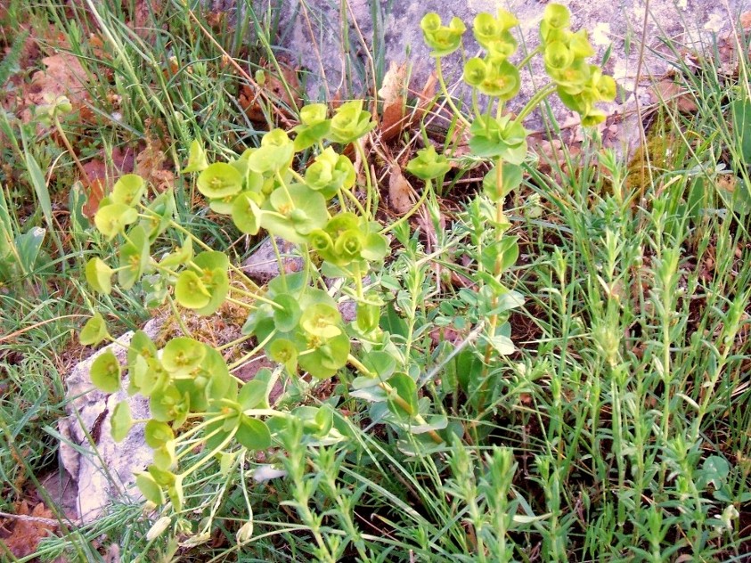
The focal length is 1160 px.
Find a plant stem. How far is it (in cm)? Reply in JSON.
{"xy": [447, 94], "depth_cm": 60.2}
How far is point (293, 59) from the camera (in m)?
0.99
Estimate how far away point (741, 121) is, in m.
0.77
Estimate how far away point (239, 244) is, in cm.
87.1
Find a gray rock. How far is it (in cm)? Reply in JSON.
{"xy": [95, 436], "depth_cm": 77.7}
